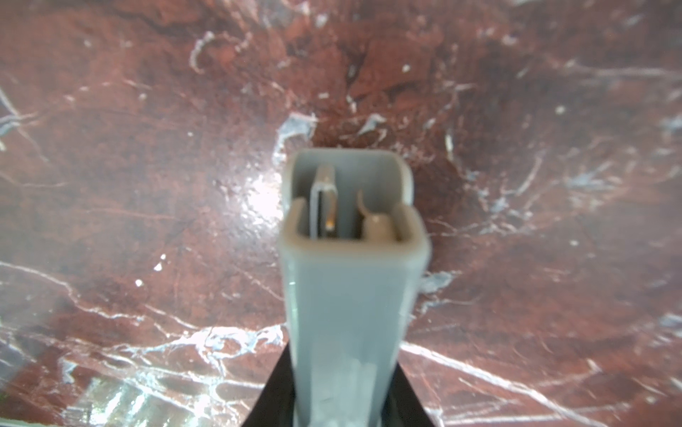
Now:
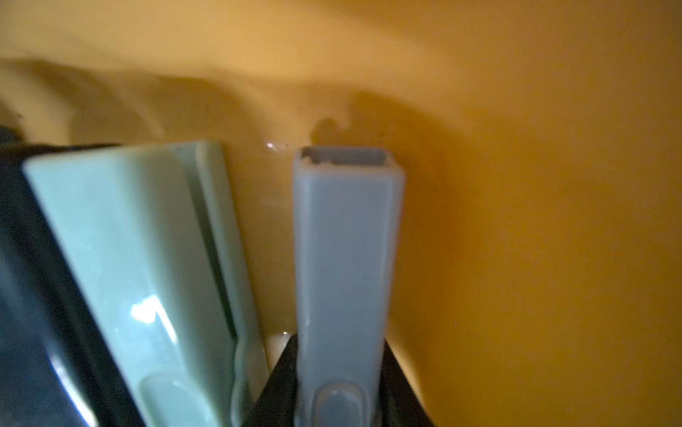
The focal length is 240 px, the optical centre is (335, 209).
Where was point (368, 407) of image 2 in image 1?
moved
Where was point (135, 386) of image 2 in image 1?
out of view
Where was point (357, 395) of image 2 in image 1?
moved
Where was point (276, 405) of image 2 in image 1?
on the gripper
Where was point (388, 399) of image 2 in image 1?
on the gripper
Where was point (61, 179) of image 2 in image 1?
out of view
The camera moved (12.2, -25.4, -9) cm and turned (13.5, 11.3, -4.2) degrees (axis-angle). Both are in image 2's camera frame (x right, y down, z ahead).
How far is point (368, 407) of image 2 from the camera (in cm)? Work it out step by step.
Match in image 1: it moved, so can't triangulate
Depth by eye ≈ 6.4 cm
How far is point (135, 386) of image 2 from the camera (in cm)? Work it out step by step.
Match in image 1: out of view, so can't triangulate
Depth by eye ≈ 5.6 cm
